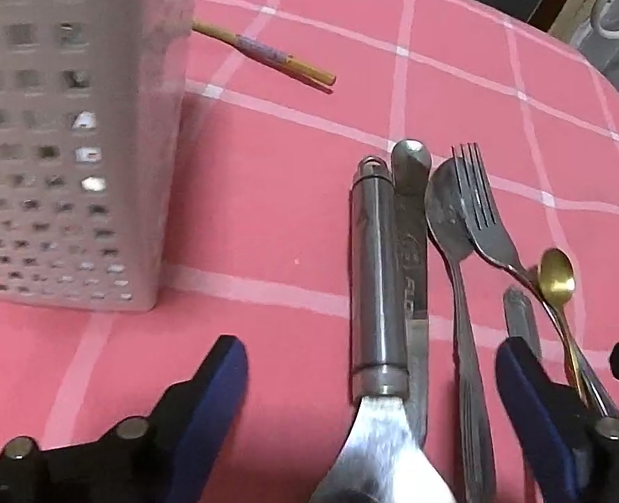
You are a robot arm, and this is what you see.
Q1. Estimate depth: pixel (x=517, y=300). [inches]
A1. 7 in

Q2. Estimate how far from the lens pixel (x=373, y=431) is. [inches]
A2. 5 in

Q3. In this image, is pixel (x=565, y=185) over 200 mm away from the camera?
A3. yep

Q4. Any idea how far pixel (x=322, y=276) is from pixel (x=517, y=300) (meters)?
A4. 0.09 m

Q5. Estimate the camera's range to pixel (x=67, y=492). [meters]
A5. 0.07 m

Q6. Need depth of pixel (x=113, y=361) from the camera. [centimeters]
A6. 13 cm

